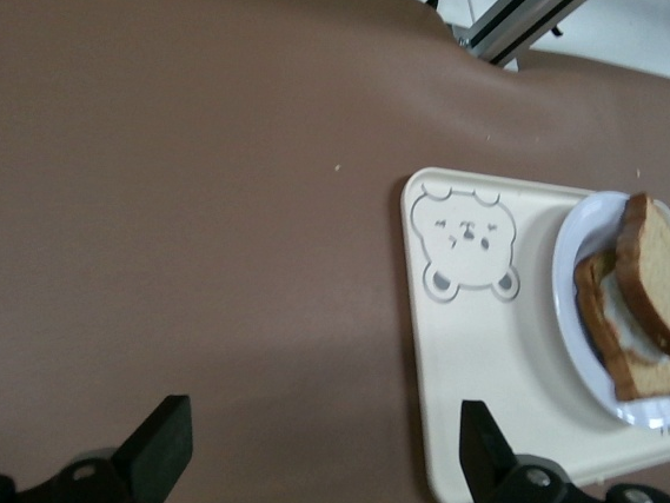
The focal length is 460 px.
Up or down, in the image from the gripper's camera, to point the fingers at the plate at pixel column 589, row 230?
up

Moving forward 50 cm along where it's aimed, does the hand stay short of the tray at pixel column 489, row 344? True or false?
False

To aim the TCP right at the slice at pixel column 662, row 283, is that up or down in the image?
up

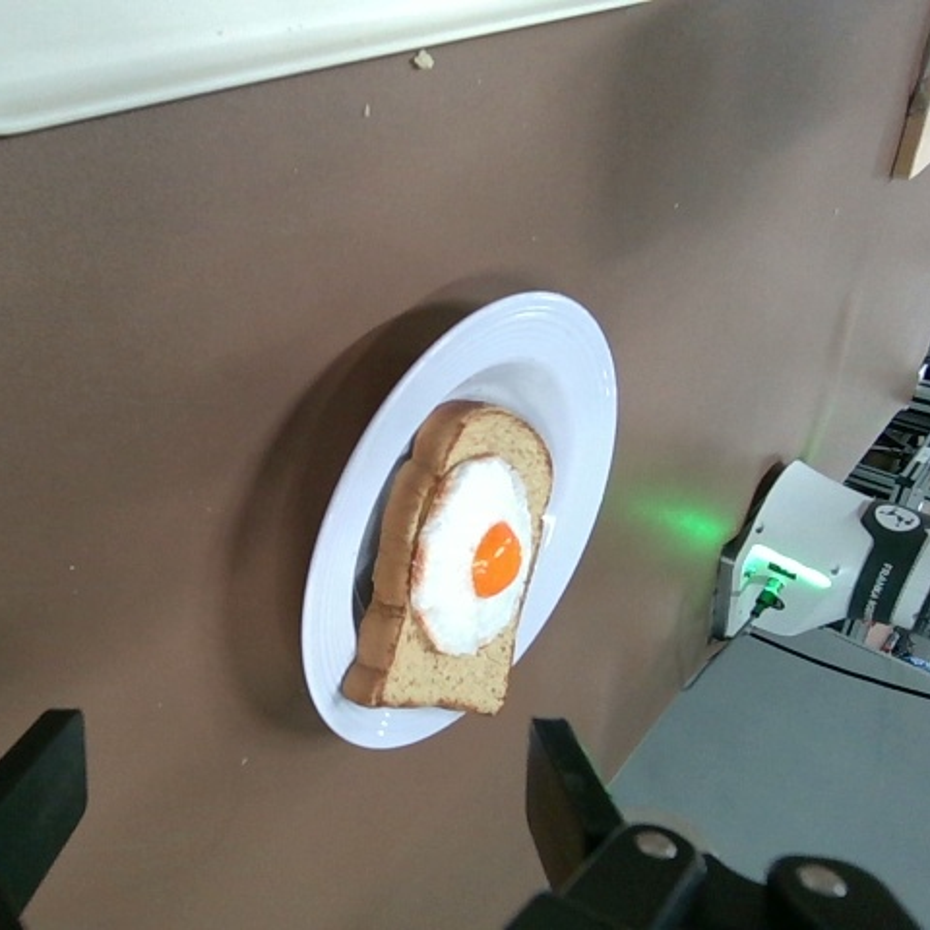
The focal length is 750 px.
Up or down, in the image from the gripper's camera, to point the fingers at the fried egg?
up

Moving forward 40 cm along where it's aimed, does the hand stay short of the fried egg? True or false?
False

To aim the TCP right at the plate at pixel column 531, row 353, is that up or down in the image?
up

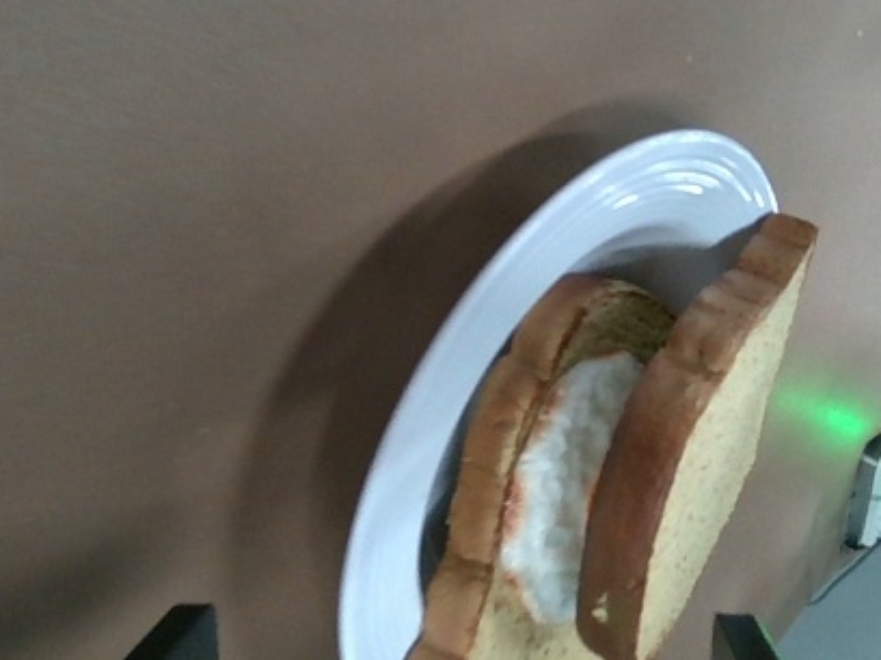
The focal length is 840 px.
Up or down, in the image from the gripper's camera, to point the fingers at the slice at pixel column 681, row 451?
up

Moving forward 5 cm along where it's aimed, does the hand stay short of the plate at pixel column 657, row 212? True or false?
True

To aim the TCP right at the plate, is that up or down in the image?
up

